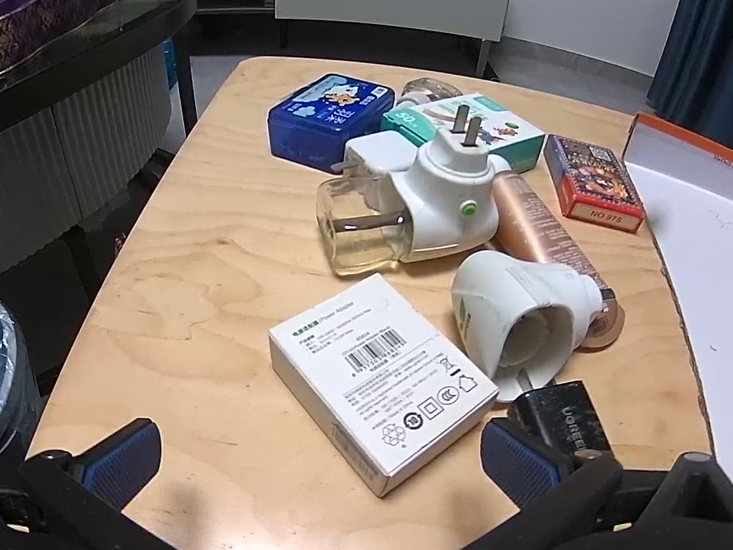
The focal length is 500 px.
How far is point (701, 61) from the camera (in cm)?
107.3
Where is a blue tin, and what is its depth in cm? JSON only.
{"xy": [328, 121], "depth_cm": 28.1}
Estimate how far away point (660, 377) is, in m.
0.21
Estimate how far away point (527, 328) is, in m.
0.18
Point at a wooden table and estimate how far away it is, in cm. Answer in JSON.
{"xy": [205, 281], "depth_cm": 23.8}
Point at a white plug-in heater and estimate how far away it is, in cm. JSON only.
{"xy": [518, 315], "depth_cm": 16.1}
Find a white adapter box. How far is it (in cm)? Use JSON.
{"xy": [382, 381], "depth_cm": 16.8}
